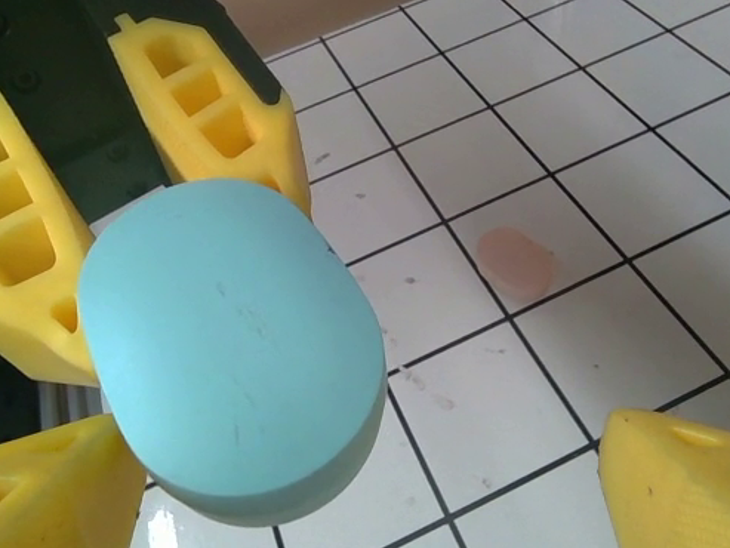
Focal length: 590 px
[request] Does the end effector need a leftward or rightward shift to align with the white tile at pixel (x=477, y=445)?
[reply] right
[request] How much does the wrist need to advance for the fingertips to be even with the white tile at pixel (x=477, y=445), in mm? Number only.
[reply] 202
